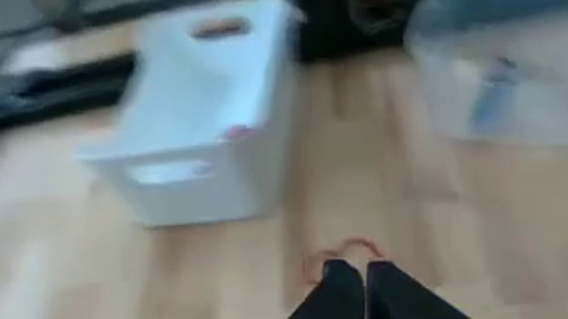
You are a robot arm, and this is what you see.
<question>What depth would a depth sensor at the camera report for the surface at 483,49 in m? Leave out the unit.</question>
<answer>0.510</answer>
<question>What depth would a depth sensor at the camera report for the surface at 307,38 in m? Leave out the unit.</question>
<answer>0.557</answer>
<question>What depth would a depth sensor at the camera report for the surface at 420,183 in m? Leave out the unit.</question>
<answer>0.418</answer>
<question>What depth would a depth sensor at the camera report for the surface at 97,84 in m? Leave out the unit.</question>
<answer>0.621</answer>
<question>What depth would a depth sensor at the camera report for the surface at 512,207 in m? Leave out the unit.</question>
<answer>0.381</answer>
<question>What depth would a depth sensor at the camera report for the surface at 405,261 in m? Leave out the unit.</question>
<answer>0.371</answer>
